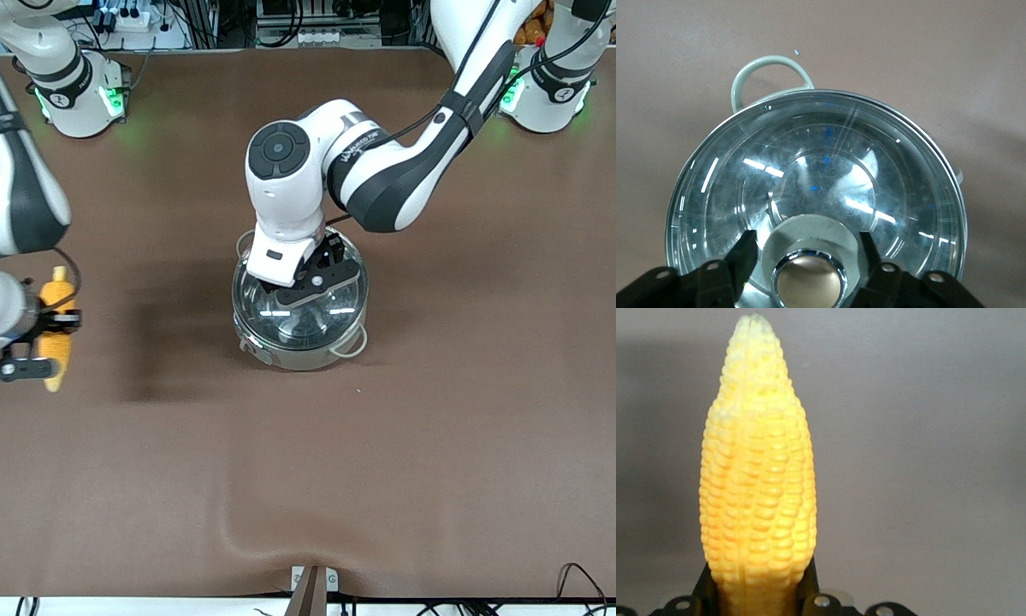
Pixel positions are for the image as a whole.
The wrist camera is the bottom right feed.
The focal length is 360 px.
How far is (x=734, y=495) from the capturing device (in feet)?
0.37

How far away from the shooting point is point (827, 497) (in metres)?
0.35

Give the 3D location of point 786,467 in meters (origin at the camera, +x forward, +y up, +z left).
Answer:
(0.114, -0.002, 0.011)

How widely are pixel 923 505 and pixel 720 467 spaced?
290mm

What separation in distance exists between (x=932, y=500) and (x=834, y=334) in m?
0.19

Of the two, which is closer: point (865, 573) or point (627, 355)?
point (627, 355)

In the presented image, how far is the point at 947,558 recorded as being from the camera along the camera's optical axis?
0.40 metres

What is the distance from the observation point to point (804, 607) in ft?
0.38

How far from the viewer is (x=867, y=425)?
0.33m

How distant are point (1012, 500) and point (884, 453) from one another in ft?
0.48

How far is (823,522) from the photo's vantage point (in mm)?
355

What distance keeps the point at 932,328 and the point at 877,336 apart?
0.05 metres

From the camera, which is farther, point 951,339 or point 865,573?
point 865,573

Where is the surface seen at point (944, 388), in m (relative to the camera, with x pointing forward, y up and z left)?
(0.331, 0.066, -0.110)

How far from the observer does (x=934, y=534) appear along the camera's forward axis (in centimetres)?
38.2

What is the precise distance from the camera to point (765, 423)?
11.1cm

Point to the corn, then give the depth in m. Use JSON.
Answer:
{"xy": [758, 484], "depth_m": 0.112}

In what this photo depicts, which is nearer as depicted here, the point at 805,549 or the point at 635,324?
the point at 805,549
